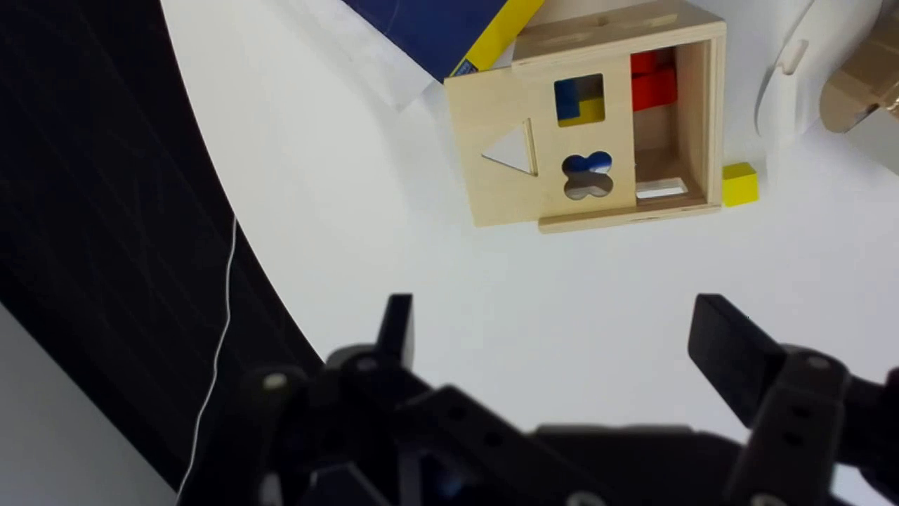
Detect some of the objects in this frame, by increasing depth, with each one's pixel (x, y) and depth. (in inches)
blue block: [567, 98]; 15.7 in
yellow block: [592, 110]; 15.8 in
wooden shape sorter box: [554, 138]; 16.0 in
blue block: [598, 162]; 16.6 in
brown cardboard object: [868, 81]; 17.1 in
red block: [642, 63]; 17.4 in
red block: [659, 88]; 17.7 in
yellow block: [740, 185]; 20.2 in

